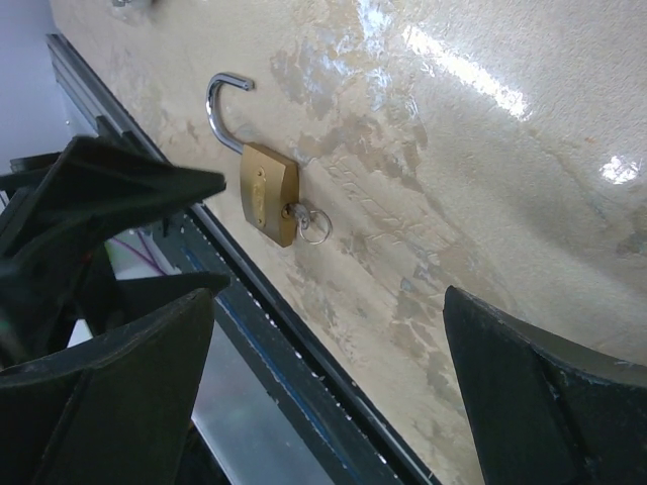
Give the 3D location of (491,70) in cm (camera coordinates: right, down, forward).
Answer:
(6.5, -7.2, 15.9)

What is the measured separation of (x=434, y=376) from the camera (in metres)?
0.250

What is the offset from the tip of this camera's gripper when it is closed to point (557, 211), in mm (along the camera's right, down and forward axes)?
(93, -33, 11)

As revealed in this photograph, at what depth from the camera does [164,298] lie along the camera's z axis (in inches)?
10.82

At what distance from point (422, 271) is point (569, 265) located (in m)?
0.078

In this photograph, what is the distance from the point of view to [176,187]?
0.701 feet

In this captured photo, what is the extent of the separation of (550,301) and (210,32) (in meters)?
0.289

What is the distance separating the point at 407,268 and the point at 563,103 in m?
0.117

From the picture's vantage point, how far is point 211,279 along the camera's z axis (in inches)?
11.46

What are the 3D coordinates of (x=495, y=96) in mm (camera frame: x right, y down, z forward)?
(67, -62, 161)

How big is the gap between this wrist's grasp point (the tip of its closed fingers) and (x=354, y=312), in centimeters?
14.3

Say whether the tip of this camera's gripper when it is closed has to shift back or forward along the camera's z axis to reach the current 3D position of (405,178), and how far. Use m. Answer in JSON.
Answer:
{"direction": "forward", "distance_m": 0.061}

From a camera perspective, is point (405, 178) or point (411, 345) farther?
point (411, 345)

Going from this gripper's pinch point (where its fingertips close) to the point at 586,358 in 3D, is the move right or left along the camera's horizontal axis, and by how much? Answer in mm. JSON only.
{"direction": "right", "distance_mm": 53}

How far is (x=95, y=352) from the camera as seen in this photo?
8.5 centimetres

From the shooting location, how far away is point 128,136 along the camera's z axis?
50.3cm

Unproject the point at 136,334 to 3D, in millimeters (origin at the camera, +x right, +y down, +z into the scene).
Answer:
(-47, 21, 96)

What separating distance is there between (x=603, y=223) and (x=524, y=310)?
0.056 metres

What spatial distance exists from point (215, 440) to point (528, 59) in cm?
80.1

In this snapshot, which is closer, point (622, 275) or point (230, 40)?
point (622, 275)

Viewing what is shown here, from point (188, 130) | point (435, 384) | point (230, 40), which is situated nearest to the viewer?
point (435, 384)

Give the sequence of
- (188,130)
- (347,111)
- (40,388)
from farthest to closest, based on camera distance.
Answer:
(188,130), (347,111), (40,388)

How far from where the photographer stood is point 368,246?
9.91 inches

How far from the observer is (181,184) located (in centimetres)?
21.6

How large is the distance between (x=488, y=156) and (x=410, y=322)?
0.382 feet

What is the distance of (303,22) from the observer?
224 millimetres

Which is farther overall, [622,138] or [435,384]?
[435,384]
